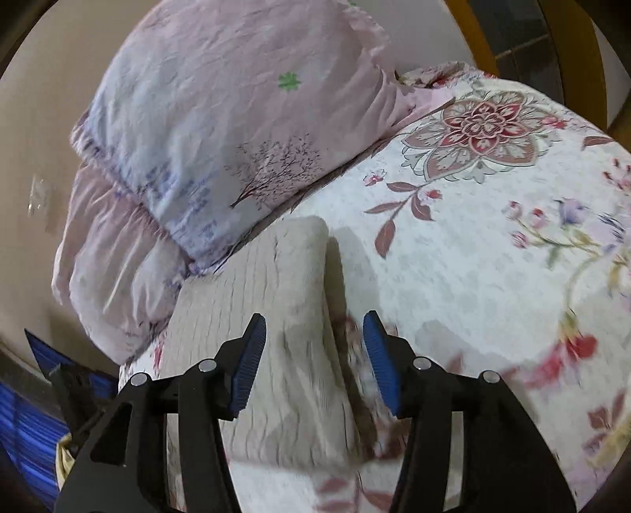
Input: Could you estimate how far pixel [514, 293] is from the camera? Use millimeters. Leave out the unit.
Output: 119
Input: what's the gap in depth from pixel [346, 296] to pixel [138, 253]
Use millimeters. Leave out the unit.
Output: 141
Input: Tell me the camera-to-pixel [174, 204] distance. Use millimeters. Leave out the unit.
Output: 305
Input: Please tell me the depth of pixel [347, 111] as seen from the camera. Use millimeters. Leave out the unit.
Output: 244
